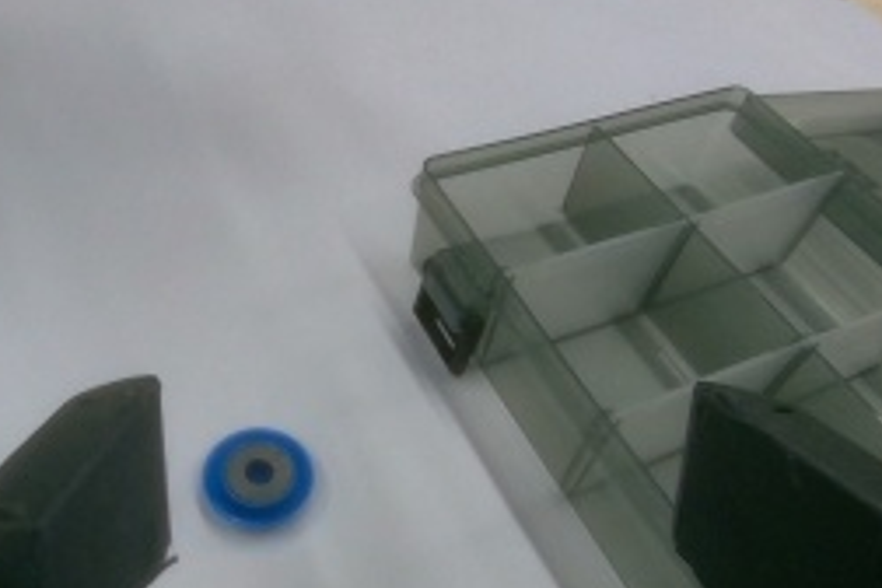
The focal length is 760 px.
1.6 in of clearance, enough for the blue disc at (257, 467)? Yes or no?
yes

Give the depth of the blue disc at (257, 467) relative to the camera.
Around 20 cm.

